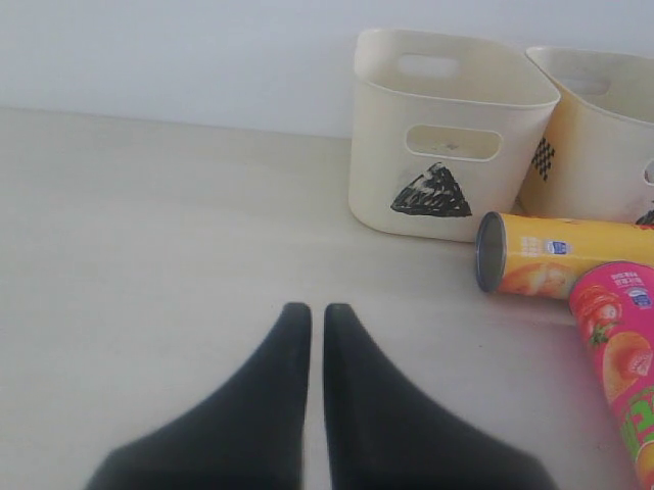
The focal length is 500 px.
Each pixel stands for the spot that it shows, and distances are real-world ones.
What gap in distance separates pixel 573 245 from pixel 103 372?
35.3cm

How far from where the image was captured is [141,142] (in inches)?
24.93

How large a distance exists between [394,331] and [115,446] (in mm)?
204

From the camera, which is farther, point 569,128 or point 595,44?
point 595,44

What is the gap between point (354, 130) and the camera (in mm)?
461

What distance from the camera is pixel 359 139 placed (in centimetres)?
45.6

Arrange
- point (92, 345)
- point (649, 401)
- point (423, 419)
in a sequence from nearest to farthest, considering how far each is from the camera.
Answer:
point (423, 419) < point (649, 401) < point (92, 345)

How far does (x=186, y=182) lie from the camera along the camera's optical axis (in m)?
0.559

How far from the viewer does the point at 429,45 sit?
2.029 ft

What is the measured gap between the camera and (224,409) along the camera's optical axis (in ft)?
0.231

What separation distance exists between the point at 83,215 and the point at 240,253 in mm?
163

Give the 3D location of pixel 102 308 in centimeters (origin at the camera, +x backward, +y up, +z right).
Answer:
(-38.7, -6.6, -17.0)

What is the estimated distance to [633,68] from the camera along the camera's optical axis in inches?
23.40

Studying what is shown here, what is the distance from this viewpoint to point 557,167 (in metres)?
0.476

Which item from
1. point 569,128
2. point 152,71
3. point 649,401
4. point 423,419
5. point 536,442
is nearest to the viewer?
point 423,419

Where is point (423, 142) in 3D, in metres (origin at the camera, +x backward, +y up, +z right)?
(-0.462, 0.073, 0.090)

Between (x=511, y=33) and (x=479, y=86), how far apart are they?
0.073m

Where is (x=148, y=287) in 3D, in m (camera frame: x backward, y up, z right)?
(-0.410, -0.053, -0.143)

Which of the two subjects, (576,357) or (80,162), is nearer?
(576,357)

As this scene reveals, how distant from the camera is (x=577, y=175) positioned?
454 millimetres

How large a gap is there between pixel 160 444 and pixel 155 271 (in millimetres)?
388

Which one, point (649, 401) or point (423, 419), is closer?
point (423, 419)

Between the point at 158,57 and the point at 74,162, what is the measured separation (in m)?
0.173
